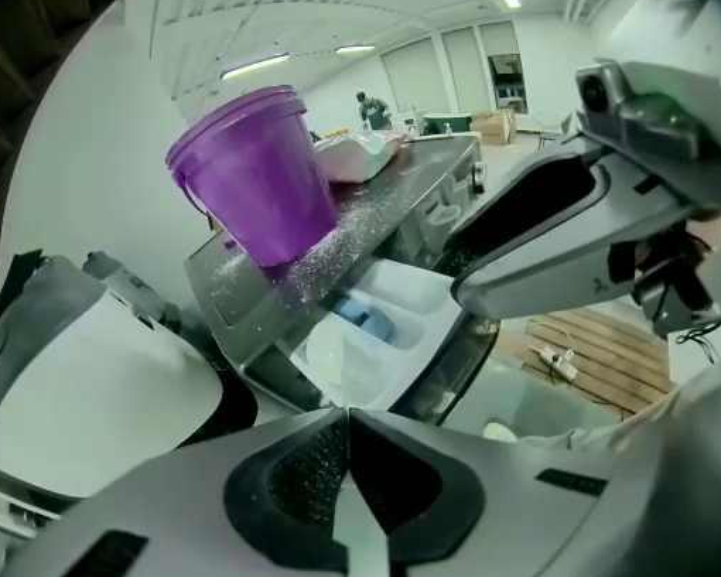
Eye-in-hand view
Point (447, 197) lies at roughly 30.4 centimetres from the camera.
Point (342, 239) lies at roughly 23.3 centimetres from the camera.
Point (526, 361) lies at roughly 81.3 centimetres from the camera.
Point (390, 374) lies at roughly 16.6 centimetres from the camera.
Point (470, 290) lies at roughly 9.3 centimetres from the camera.
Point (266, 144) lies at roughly 16.4 centimetres from the camera.
